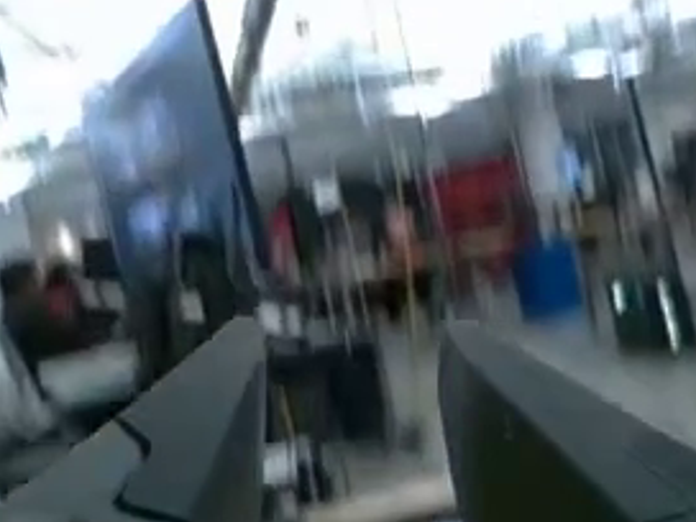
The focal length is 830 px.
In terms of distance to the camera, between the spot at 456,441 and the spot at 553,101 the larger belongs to the spot at 553,101.
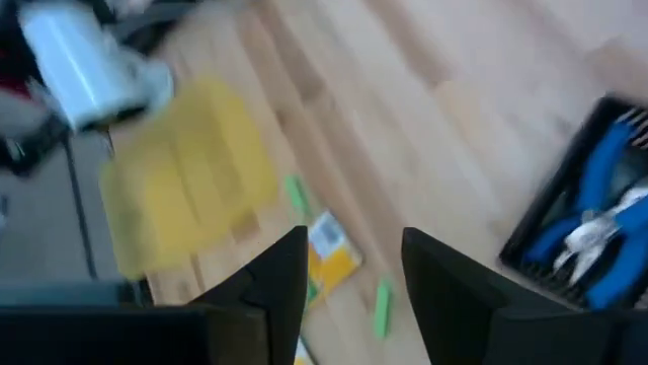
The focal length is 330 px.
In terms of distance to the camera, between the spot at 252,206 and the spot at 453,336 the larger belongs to the spot at 252,206.
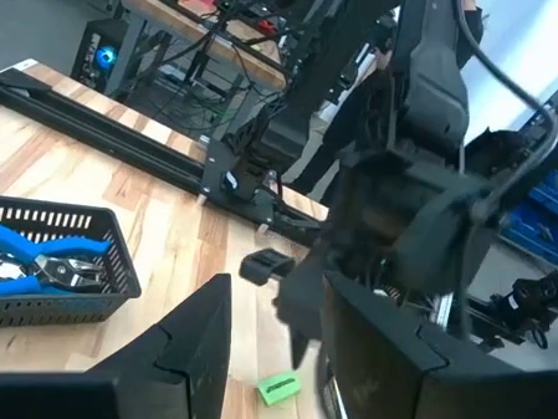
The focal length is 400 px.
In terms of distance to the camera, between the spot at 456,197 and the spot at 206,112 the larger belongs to the spot at 206,112.
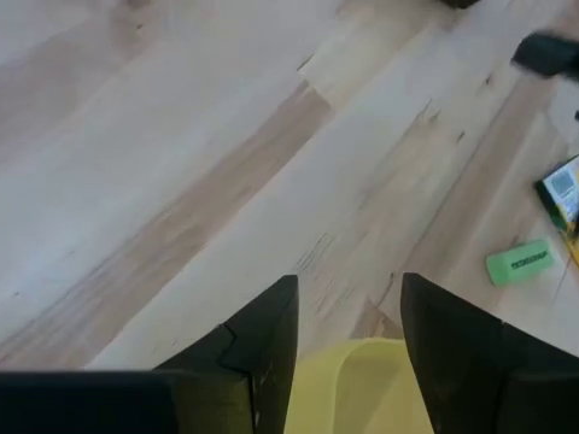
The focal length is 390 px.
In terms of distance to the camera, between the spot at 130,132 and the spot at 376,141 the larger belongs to the spot at 376,141.
